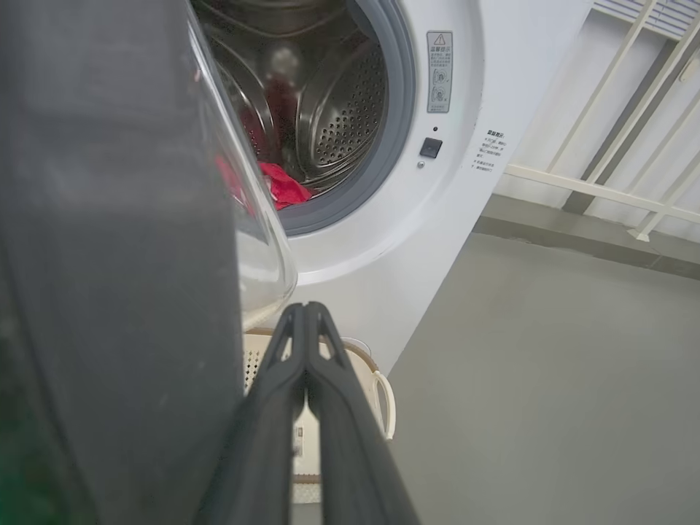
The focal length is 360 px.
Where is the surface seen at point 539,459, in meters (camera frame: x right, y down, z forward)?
(0.356, 0.374, 0.716)

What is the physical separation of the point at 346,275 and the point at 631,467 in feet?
2.36

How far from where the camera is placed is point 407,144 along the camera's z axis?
17.96 inches

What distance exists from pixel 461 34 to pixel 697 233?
77.08 inches

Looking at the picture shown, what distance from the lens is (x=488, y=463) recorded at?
67.8 centimetres

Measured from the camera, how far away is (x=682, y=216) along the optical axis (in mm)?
1614

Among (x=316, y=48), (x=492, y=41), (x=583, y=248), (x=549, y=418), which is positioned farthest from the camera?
(x=583, y=248)

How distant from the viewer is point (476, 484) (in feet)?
2.10

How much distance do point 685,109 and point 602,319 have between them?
91.0cm

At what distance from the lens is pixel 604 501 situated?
26.94 inches

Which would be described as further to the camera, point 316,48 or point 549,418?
point 549,418

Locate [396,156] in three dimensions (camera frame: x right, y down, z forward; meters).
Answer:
(0.058, -0.134, 0.463)

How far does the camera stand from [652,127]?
1.45 meters

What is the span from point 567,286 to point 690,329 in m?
0.42

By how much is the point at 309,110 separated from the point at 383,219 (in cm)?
36.0

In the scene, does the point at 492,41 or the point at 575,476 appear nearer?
the point at 492,41

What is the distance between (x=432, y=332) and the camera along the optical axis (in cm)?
91.9

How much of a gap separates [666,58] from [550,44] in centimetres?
139.0

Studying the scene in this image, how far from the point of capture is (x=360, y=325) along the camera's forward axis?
2.065 feet

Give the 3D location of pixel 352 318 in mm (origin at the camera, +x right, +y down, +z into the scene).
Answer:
(3, 97, 616)

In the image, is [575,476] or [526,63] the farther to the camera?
[575,476]

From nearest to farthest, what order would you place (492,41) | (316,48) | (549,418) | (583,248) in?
(492,41) < (316,48) < (549,418) < (583,248)

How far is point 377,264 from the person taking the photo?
545 millimetres
